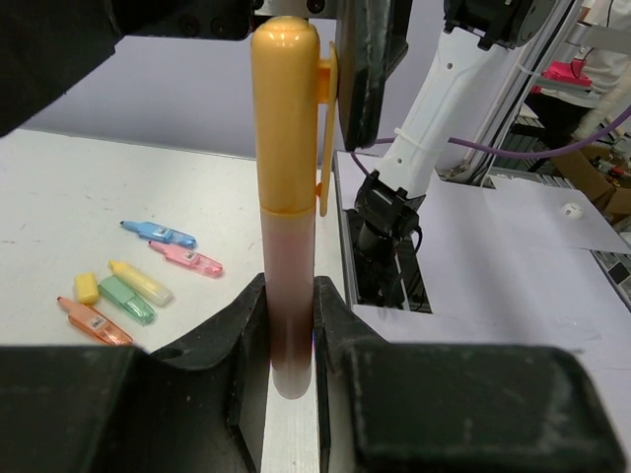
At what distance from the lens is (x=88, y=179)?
0.637m

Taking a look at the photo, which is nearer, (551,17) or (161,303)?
(161,303)

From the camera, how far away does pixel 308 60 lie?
79 mm

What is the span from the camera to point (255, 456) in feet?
0.263

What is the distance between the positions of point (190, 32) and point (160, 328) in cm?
41.0

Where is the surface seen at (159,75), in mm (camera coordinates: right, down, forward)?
(-271, -299, 698)

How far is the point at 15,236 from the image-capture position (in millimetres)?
529

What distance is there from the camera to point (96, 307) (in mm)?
475

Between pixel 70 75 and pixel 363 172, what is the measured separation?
28.49 inches

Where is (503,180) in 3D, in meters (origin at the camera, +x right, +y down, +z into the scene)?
(0.445, -0.135, 0.877)

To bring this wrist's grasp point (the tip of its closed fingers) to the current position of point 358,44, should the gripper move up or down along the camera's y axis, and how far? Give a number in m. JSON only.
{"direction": "up", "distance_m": 0.052}

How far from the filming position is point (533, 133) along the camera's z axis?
3.475ft

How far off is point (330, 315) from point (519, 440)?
71mm

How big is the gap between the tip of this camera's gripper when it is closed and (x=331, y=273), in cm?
44.1

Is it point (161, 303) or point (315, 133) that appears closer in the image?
point (315, 133)

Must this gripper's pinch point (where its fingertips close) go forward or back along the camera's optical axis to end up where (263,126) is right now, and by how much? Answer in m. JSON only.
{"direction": "back", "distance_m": 0.063}

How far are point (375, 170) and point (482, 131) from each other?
0.369m

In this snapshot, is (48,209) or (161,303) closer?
(161,303)

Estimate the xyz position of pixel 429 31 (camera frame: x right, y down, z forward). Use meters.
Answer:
(0.211, -0.365, 0.669)

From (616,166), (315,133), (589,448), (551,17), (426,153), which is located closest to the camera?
(589,448)

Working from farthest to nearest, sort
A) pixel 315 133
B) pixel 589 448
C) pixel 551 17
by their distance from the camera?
pixel 551 17
pixel 315 133
pixel 589 448

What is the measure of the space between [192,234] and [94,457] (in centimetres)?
58.6

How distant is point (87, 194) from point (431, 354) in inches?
27.05

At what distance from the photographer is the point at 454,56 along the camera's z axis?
41.9 centimetres

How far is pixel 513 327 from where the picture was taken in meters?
0.580

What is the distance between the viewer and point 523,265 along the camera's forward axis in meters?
0.683

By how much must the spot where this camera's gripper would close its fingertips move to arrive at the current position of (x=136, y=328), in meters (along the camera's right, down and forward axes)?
(-0.202, 0.090, 0.315)
